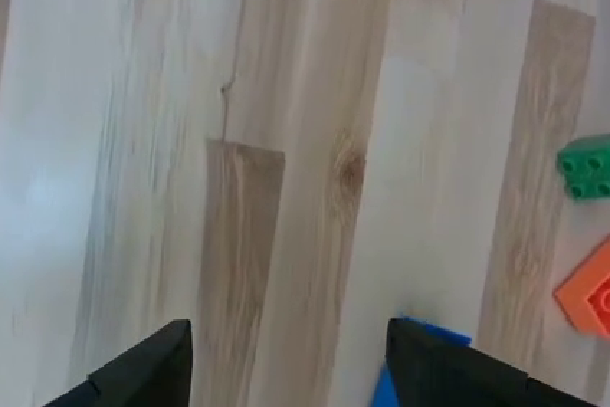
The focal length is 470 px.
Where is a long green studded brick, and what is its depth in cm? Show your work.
Position in the image: (602, 164)
Edges: (597, 136), (608, 197)
Size in pixels = sqrt((608 - 597)**2 + (197 - 136)**2) = 62 px
True size ~ 3.4 cm
Depth = focal length * true size / size in pixels = 470 * 3.4 / 62 = 25.8 cm
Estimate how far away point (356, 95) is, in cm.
23.6
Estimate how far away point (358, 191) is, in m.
0.24
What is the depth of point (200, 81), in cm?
21.6
